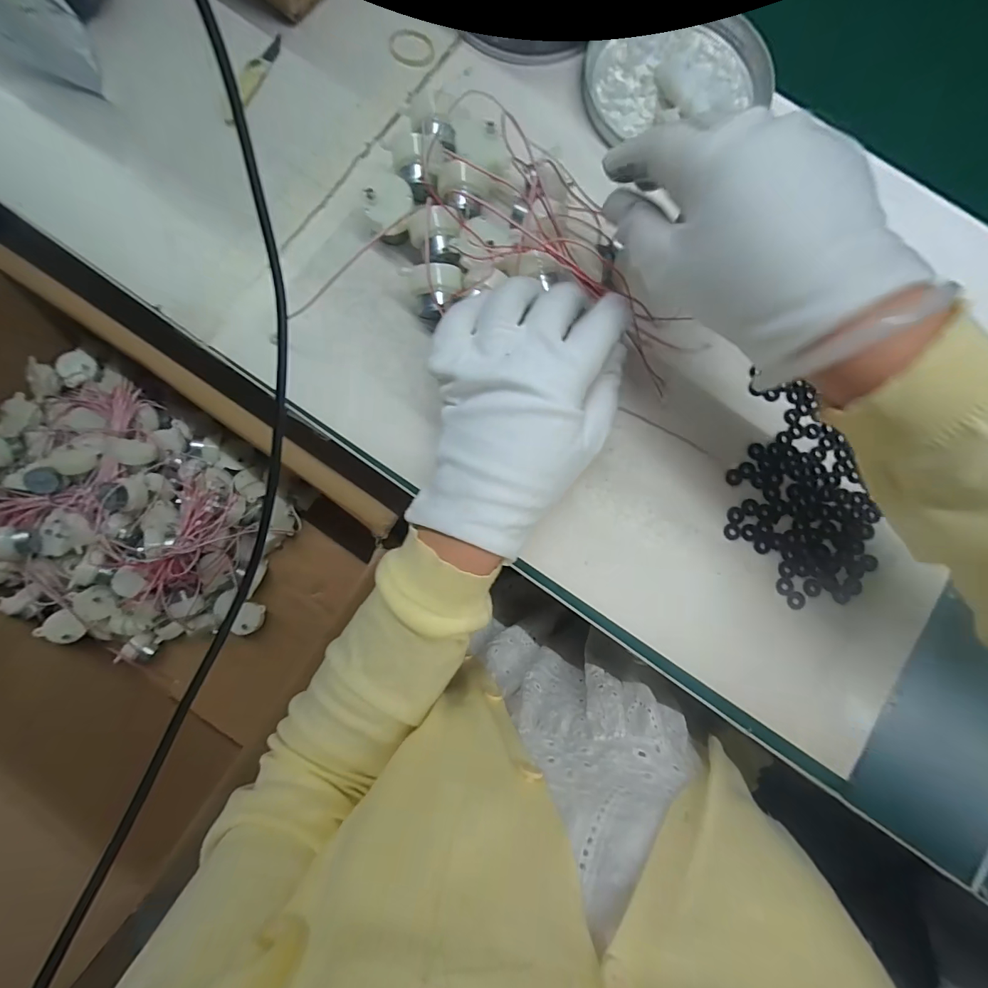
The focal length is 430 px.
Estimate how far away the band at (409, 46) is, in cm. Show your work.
Edge pixels: (388, 48), (434, 48)
True span parallel to the image plane ≈ 3.2 cm
Span in the image = 434 - 388 = 46 px
Depth = focal length × true span / span in the image = 430 × 3.2 / 46 = 29.9 cm
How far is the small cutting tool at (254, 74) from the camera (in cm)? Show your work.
Edge pixels: (280, 33), (225, 122)
True span parallel to the image plane ≈ 7.2 cm
Span in the image = √((280 - 225)² + (122 - 33)²) = 105 px
Depth = focal length × true span / span in the image = 430 × 7.2 / 105 = 29.5 cm
